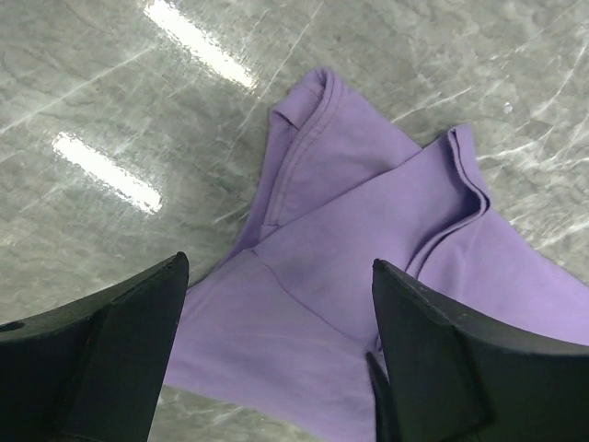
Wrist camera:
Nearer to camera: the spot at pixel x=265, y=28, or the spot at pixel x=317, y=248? That would be the spot at pixel x=265, y=28.
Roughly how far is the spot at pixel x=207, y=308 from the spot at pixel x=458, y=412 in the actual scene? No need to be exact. My estimate is 19 cm.
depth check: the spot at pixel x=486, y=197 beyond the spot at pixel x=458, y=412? Yes.
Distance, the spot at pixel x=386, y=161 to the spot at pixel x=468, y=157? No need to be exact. I get 6 cm.
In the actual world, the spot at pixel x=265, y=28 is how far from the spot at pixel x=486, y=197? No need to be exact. Roughly 18 cm.
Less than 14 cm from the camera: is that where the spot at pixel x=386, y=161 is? No.
